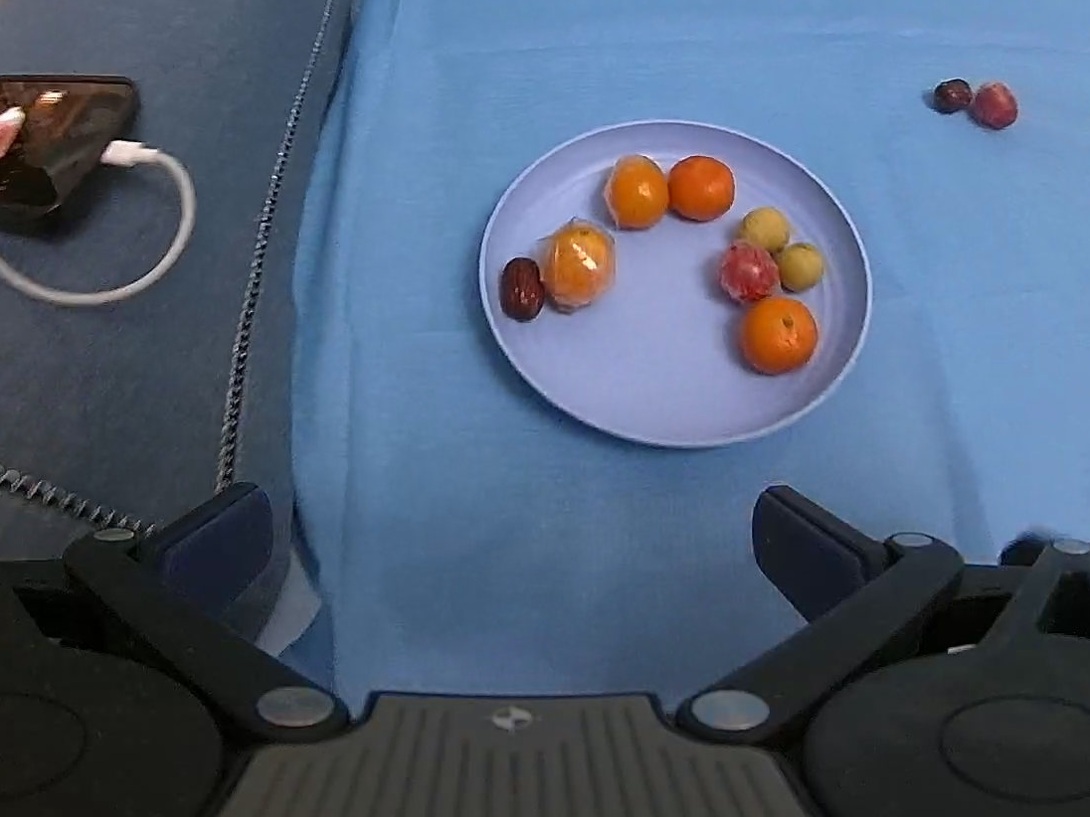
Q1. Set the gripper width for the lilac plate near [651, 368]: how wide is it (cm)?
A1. I'd put it at 19.9 centimeters.

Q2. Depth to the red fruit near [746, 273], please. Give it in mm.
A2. That's 354 millimeters.

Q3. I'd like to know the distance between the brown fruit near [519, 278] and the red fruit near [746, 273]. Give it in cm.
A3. 11.2 centimeters

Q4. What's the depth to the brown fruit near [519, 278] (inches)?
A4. About 14.3 inches.

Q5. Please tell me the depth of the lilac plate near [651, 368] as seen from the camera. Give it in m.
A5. About 0.356 meters.

